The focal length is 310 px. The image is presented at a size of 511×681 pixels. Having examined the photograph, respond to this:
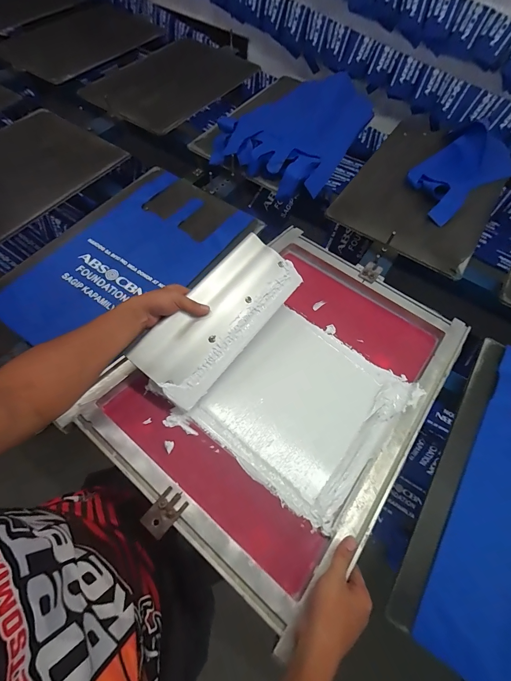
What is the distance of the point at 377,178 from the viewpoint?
0.950 meters

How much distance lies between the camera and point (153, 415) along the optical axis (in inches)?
20.62

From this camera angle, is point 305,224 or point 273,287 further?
point 305,224

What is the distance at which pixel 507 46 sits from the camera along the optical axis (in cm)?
153.3

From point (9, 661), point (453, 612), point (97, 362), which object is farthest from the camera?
point (453, 612)

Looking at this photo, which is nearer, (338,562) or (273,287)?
(338,562)

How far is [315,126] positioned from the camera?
1.003 m

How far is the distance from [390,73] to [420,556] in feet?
8.111

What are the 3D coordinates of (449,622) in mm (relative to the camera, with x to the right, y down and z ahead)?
(328, 477, 521)

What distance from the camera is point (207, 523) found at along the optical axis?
1.396 ft

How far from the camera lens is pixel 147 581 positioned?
1.266ft

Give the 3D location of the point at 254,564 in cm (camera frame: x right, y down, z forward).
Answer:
(-0.1, 29.7, 40.8)

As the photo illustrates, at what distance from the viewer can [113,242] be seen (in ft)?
2.634

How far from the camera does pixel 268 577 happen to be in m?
0.402

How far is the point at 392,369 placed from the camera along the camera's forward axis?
2.051 feet

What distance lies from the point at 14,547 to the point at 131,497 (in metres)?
0.421

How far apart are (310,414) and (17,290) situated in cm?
71.0

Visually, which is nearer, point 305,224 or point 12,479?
point 12,479

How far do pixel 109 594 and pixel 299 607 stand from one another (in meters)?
0.230

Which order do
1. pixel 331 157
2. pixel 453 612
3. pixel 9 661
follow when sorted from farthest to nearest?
1. pixel 331 157
2. pixel 453 612
3. pixel 9 661

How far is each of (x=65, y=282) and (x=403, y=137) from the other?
1.155 meters

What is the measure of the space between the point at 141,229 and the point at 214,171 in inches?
12.56

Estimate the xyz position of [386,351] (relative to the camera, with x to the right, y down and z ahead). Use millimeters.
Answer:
(276, 24, 652)
